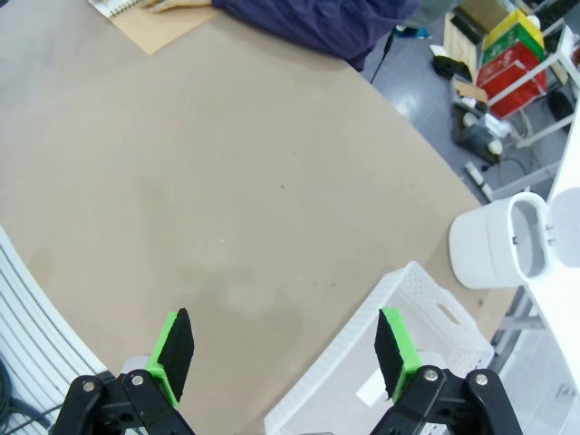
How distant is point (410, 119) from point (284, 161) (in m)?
1.39

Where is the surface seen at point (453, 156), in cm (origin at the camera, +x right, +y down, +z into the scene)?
(88.6, -37.1, 163.0)

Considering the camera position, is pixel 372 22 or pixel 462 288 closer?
pixel 372 22

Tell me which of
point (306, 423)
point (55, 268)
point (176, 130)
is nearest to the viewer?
point (55, 268)

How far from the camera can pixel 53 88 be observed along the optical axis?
1.296 feet

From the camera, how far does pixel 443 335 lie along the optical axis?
46.2 centimetres

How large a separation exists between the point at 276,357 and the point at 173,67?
0.45 metres

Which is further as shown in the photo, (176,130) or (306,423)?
(176,130)

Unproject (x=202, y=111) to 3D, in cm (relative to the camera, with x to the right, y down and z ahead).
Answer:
(-12.8, -16.3, 44.6)

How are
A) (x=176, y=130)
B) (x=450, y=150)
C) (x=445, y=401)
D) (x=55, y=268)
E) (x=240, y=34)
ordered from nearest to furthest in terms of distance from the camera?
(x=445, y=401)
(x=55, y=268)
(x=176, y=130)
(x=240, y=34)
(x=450, y=150)

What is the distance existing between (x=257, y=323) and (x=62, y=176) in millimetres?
337

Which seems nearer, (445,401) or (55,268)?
(445,401)

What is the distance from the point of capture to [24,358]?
0.37 metres

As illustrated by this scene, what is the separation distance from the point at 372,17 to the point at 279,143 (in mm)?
257

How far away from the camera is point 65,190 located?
1.237 ft

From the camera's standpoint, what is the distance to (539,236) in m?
0.42

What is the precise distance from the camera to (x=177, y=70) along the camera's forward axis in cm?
44.9

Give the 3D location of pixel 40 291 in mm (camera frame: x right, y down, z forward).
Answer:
(-388, 104, 397)

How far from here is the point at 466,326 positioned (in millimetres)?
406

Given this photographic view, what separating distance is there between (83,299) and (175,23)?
17.99 inches

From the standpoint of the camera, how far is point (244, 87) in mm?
469

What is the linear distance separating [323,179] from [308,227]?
0.244ft

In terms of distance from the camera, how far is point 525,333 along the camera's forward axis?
1472mm
